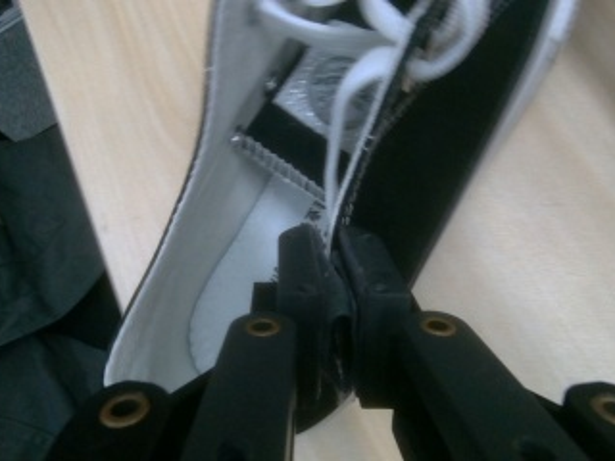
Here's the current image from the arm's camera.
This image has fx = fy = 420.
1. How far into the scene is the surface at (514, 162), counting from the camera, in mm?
163 mm.
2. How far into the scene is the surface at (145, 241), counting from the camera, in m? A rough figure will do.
0.18 m.
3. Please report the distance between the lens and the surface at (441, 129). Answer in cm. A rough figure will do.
12 cm.
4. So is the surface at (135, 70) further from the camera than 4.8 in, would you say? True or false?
True.
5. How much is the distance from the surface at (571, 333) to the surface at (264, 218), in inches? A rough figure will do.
5 in.
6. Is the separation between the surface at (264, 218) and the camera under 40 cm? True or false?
True.
